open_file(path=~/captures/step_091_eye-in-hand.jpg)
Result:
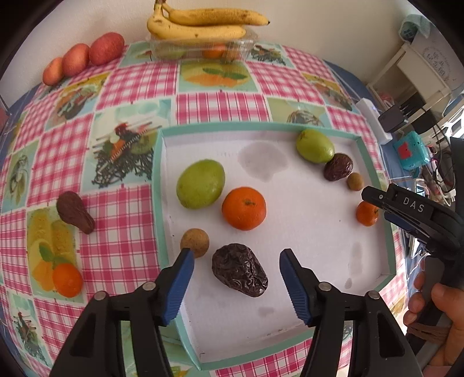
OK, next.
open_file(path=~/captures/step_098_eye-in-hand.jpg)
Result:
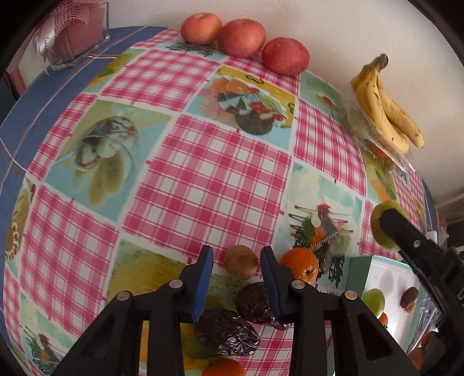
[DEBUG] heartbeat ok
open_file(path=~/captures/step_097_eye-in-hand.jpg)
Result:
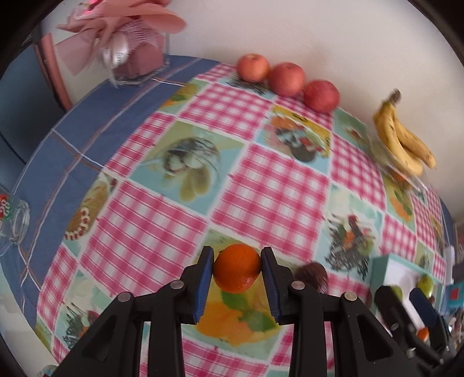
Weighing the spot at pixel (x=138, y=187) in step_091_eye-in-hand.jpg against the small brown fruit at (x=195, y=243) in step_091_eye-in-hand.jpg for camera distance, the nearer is the small brown fruit at (x=195, y=243) in step_091_eye-in-hand.jpg.
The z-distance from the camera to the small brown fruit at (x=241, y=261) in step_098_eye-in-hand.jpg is 12 centimeters.
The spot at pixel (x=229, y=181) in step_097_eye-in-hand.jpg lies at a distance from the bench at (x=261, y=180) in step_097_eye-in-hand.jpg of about 4 centimeters.
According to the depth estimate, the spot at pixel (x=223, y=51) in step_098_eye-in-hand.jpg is 21 centimeters from the camera.
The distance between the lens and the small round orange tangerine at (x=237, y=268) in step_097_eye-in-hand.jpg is 10 centimeters.
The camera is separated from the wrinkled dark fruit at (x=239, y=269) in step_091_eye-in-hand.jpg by 13 centimeters.
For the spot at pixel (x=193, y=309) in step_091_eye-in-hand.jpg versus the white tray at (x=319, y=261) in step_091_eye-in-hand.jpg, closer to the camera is the spot at pixel (x=193, y=309) in step_091_eye-in-hand.jpg.
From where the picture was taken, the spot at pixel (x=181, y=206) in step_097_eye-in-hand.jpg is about 19 centimeters away.
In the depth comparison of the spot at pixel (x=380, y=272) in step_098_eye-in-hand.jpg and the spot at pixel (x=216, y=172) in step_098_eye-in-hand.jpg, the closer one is the spot at pixel (x=216, y=172) in step_098_eye-in-hand.jpg.
